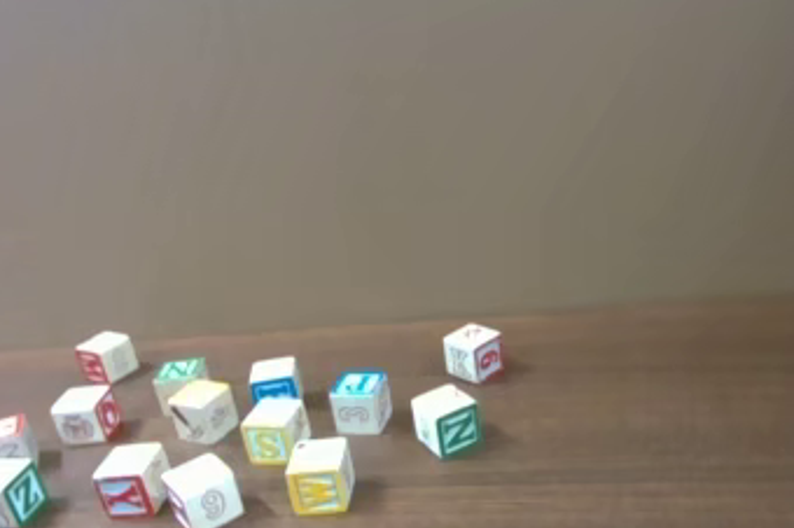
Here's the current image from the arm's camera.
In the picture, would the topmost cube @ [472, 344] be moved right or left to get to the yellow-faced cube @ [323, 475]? Left.
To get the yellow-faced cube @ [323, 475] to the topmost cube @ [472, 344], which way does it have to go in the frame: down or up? Up.
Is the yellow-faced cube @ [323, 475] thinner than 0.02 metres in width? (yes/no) No.
